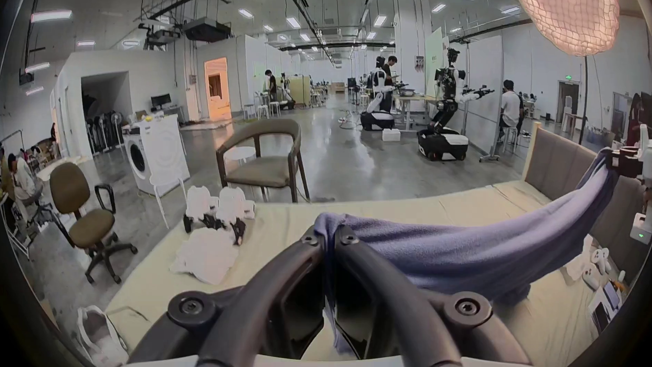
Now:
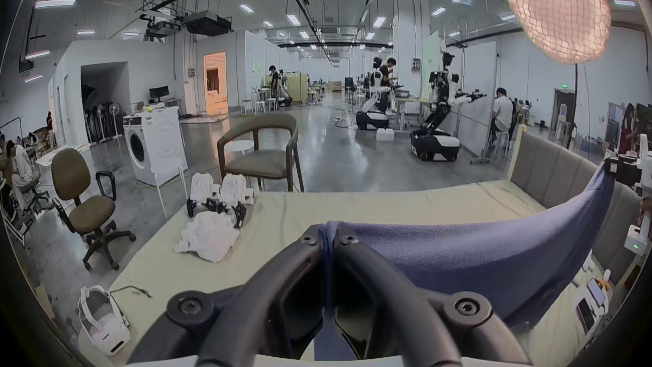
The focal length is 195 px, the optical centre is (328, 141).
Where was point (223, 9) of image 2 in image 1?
[221, 15]
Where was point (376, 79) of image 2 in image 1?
[380, 79]
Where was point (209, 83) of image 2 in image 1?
[212, 89]
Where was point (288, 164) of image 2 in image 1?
[291, 172]
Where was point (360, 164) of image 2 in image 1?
[366, 166]
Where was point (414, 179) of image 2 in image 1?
[424, 181]
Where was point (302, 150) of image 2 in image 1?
[306, 154]
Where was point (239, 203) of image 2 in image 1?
[238, 219]
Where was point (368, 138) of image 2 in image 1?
[373, 139]
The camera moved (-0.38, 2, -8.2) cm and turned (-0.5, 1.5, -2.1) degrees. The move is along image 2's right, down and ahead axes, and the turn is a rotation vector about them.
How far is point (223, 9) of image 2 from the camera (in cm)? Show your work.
In image 1: (221, 15)
Lens distortion: too large to triangulate
Estimated depth ~ 526.9 cm
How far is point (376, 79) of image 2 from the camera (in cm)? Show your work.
In image 1: (380, 79)
Lens distortion: small
With the camera's turn undone = (380, 79) rotated by (0.5, -1.5, 2.1) degrees = (377, 79)
Disparity in x = 377 - 376 = 1 px, too small to triangulate
Estimated depth ~ 380.8 cm
